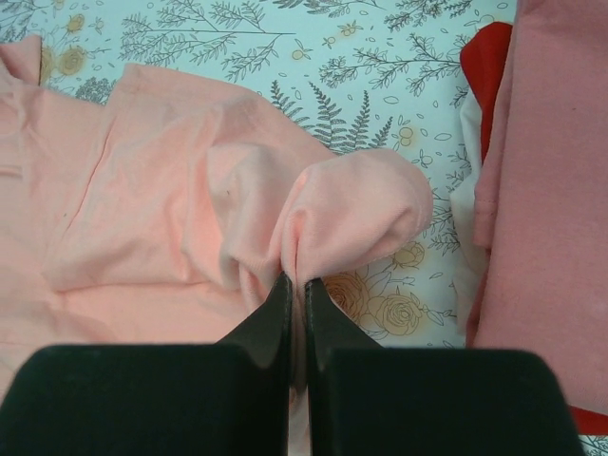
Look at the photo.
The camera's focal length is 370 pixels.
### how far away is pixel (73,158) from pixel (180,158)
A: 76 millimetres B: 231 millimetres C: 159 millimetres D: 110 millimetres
D

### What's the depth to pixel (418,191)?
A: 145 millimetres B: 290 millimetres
A

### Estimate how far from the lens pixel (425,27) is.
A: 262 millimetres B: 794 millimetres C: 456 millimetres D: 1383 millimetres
A

